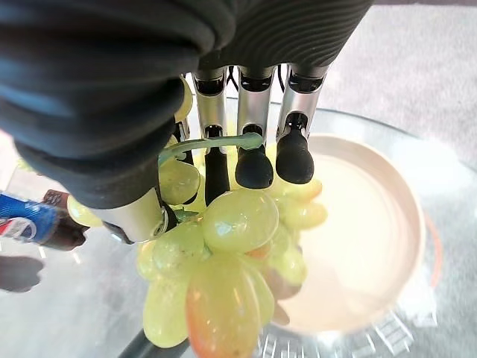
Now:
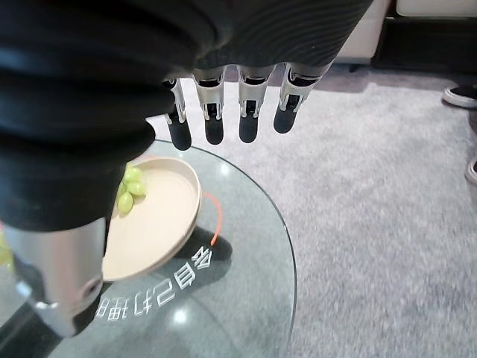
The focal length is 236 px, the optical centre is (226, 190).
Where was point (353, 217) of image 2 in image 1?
out of view
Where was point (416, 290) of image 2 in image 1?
out of view
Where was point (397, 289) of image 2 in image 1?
out of view
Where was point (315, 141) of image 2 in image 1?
[468, 110]
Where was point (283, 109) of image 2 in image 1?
on the gripper
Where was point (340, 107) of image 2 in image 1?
out of view
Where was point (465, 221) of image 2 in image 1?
out of view
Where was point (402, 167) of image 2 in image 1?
out of view
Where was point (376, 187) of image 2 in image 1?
out of view
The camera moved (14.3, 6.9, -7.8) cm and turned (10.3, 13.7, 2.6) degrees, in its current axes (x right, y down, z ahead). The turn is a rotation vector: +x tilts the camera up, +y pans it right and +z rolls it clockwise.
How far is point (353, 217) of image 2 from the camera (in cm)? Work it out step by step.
In image 1: out of view, so can't triangulate
Estimated depth ≈ 67.6 cm
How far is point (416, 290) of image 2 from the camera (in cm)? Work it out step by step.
In image 1: out of view, so can't triangulate
Estimated depth ≈ 55.3 cm
